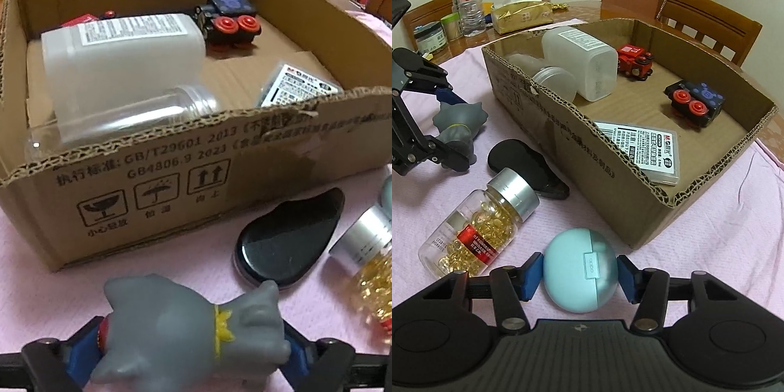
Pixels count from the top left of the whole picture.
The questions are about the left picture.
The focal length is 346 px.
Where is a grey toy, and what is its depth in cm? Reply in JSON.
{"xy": [189, 338], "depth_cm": 11.9}
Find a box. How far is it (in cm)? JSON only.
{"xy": [221, 171], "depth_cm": 15.2}
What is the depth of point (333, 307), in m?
0.17
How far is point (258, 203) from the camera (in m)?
0.19
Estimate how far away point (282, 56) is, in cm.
25.8
